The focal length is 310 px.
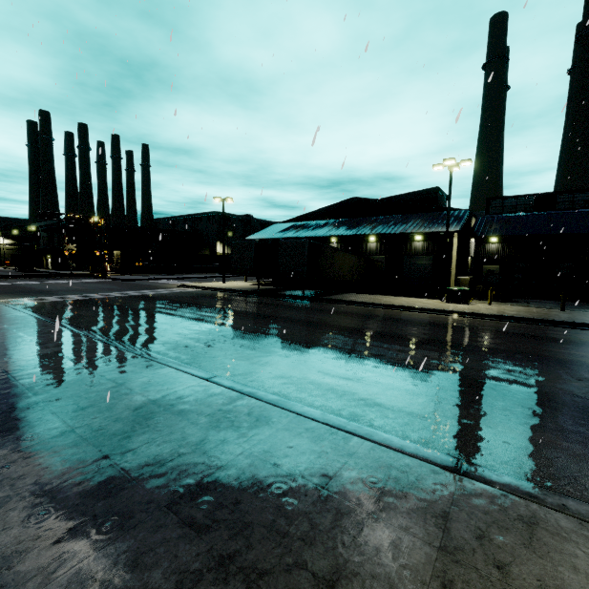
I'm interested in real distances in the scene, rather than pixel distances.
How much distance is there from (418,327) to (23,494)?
13881mm

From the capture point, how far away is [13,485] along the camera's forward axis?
11.8ft

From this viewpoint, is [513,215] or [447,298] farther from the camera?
[513,215]

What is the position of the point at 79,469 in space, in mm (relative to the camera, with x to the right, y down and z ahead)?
(-2704, 2203, 3882)

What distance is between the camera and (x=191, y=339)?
11.4 metres

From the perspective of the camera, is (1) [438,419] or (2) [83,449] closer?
(2) [83,449]

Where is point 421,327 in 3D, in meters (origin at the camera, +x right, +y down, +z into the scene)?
(5.92, 1.56, 14.18)

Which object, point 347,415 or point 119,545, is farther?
point 347,415

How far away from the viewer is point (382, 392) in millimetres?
6942

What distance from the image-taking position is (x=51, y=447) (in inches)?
170

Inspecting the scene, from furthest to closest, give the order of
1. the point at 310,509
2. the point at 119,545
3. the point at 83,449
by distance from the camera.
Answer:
the point at 83,449 → the point at 310,509 → the point at 119,545

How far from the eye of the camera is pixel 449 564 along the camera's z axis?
2.71 metres

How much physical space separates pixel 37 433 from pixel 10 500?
1.50 m

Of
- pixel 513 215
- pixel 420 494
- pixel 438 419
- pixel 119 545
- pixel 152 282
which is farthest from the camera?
pixel 152 282

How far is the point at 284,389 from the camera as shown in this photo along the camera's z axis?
7.07 meters

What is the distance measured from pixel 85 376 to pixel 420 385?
779cm

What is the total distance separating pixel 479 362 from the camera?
9.26 meters

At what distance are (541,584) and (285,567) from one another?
7.05 feet

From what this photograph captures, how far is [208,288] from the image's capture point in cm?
3092

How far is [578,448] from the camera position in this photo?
194 inches

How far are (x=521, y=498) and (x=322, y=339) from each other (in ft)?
27.5

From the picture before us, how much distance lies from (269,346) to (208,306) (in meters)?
9.99

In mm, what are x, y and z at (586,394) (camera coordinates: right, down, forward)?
(6762, 2321, 7019)
